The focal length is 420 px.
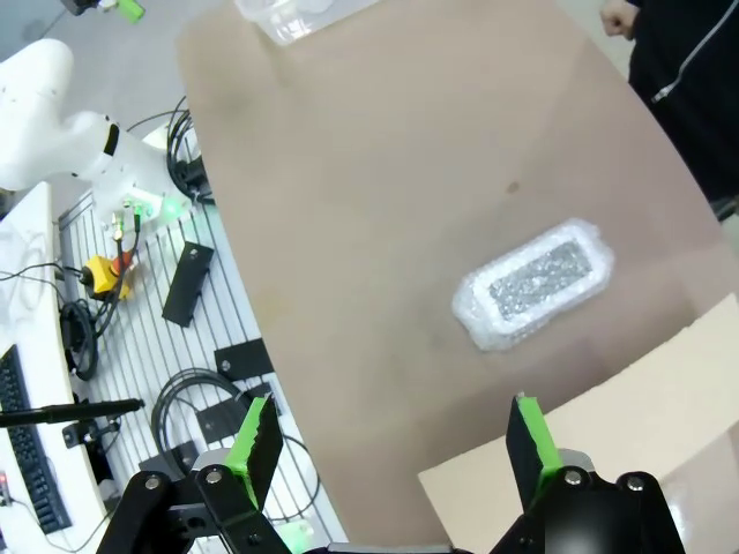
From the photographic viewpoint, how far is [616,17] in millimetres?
519

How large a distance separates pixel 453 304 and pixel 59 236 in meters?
0.95

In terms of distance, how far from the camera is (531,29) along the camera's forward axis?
19.61 inches

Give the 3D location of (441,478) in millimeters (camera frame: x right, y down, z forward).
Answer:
(60, 161, 323)

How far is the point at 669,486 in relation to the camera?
36.7 centimetres

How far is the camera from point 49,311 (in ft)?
2.37

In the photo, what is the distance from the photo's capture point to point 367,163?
0.52m

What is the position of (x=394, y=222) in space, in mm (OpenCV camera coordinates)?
(29, -77, 497)

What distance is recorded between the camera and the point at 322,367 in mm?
488

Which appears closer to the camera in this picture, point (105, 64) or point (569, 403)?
point (569, 403)

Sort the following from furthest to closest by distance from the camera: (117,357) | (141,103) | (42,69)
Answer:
(141,103) → (117,357) → (42,69)

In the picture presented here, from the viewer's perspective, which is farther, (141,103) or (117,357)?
(141,103)

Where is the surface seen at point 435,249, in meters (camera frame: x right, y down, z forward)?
(0.076, -0.042, 0.480)

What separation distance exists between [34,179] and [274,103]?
0.40 metres

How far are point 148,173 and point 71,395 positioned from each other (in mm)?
481

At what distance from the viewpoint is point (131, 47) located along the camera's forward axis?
198.2 cm

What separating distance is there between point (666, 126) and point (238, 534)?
673 mm

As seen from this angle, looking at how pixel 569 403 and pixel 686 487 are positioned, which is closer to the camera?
pixel 569 403

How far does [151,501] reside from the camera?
0.269 feet

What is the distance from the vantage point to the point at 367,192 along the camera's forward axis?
51.1 centimetres

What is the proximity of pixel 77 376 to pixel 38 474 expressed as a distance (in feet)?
0.88

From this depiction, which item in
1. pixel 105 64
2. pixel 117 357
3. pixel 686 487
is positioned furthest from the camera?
pixel 105 64

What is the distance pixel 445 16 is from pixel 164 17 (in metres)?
2.32
